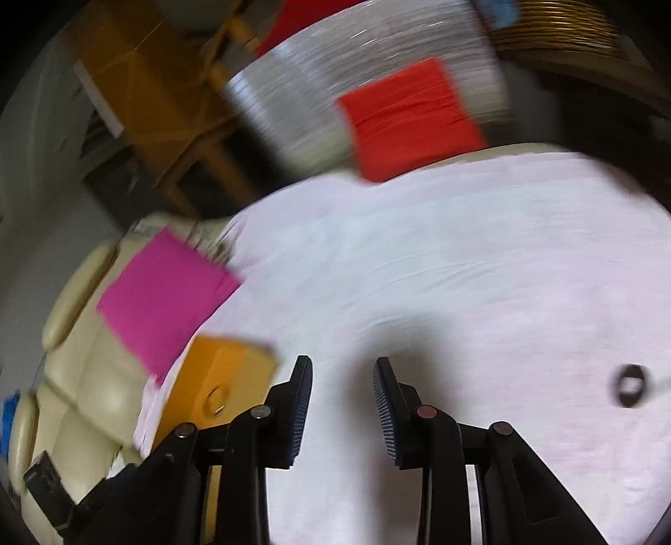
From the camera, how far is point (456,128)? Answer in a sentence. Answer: The camera is 0.589 meters from point (456,128).
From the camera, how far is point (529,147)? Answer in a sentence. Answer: The camera is 0.441 meters from point (529,147).
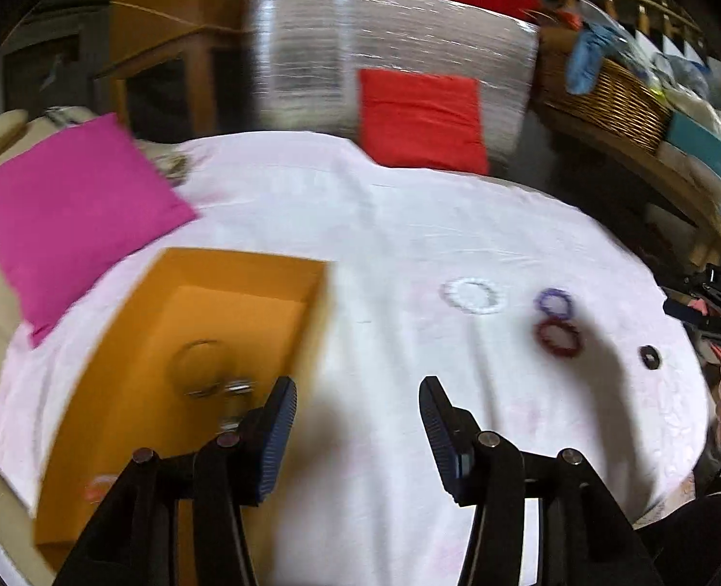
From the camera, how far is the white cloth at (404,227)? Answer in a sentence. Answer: The camera is 0.438 meters from the white cloth at (404,227).
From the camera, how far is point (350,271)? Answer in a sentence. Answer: The camera is 0.358 meters from point (350,271).
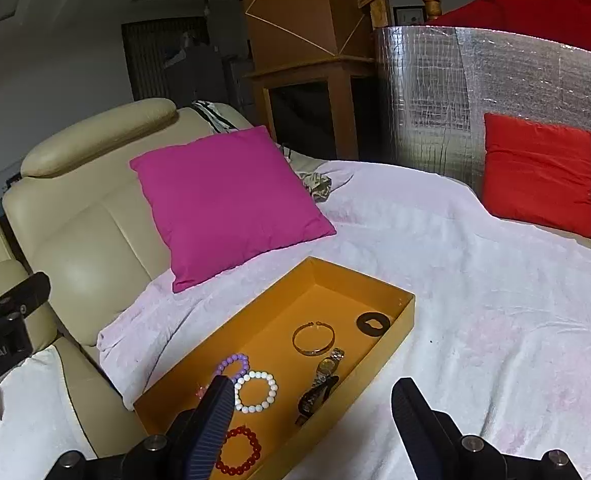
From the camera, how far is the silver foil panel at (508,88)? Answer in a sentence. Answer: The camera is 0.809 meters from the silver foil panel at (508,88).
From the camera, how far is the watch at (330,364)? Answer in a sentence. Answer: The camera is 0.384 meters from the watch at (330,364).
